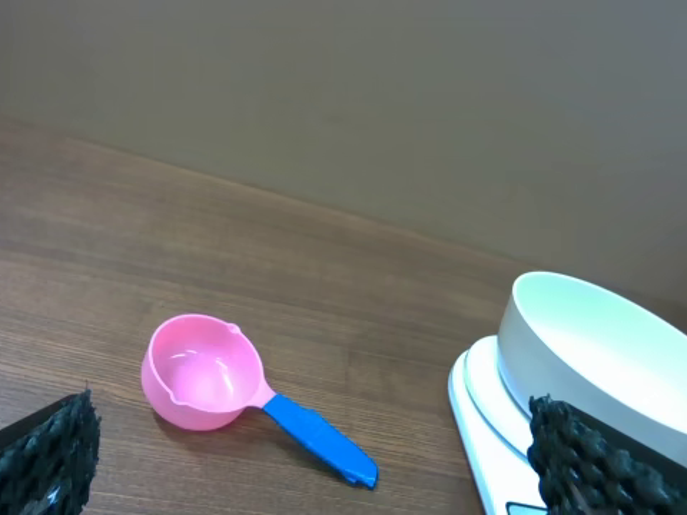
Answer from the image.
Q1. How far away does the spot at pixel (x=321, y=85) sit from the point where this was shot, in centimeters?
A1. 55.1 cm

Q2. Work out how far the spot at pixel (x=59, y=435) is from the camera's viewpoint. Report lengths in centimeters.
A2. 8.1 cm

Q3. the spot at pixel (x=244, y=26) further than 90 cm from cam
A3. no

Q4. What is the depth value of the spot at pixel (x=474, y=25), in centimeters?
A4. 52.6 cm

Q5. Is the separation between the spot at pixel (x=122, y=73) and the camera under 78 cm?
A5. yes

